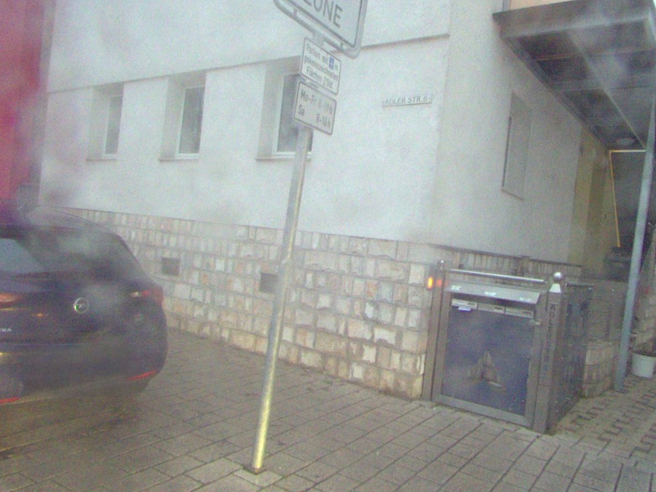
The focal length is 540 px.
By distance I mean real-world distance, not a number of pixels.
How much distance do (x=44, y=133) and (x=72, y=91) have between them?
6.16 feet

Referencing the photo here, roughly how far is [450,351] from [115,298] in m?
3.33

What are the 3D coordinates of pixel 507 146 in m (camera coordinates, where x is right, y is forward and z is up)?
(2.16, 6.46, 1.14)

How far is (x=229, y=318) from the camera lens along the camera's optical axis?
269 inches

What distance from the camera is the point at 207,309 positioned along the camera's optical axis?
7092mm

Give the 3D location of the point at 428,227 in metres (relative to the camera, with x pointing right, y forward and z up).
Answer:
(0.98, 5.23, 0.17)

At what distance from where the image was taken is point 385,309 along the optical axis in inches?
215

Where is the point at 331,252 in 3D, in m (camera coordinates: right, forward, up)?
(0.05, 5.91, -0.06)

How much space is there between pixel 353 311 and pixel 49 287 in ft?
9.99

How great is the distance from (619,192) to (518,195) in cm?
553

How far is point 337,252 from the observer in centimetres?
586

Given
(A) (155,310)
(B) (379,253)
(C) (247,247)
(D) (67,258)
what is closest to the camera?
(D) (67,258)

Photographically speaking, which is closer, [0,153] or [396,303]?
[396,303]

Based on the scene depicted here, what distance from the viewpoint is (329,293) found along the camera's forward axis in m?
5.90

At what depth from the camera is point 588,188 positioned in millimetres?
9843

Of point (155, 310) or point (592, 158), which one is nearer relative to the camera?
point (155, 310)

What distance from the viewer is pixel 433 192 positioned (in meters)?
5.22

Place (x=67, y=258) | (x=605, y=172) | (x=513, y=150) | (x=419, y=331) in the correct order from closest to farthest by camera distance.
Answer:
(x=67, y=258)
(x=419, y=331)
(x=513, y=150)
(x=605, y=172)

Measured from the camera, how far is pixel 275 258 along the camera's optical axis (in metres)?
6.44

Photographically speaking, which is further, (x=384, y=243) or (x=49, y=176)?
(x=49, y=176)

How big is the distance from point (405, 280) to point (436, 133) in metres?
1.41

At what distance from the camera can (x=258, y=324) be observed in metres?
6.56

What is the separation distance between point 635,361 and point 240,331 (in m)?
5.95
